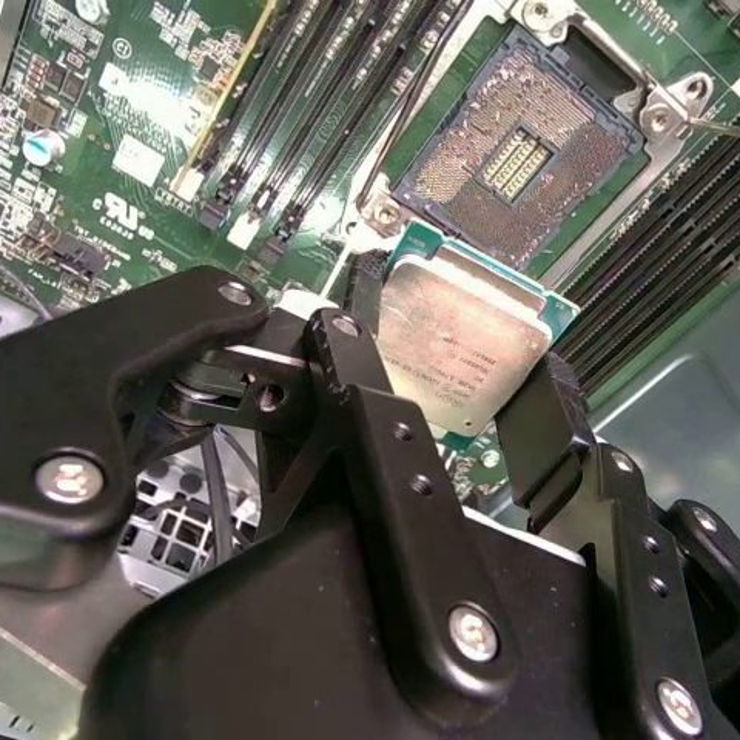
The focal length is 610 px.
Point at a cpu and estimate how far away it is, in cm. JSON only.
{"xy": [463, 344], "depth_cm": 14.8}
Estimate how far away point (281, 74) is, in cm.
17.2
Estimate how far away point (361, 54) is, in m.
0.17
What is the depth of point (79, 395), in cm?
7.3
